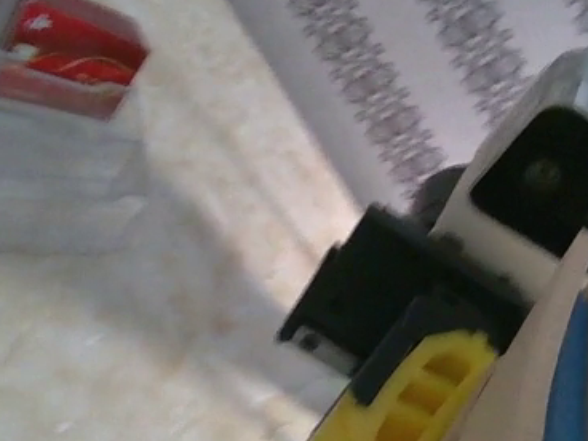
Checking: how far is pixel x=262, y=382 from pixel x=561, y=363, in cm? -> ~39.1 cm
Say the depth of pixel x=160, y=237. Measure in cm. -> ~44.8 cm
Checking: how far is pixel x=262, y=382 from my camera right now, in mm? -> ~471 mm
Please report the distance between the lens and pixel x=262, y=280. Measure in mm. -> ~531 mm
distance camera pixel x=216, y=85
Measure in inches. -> ~23.9 in
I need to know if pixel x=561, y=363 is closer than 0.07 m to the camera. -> no
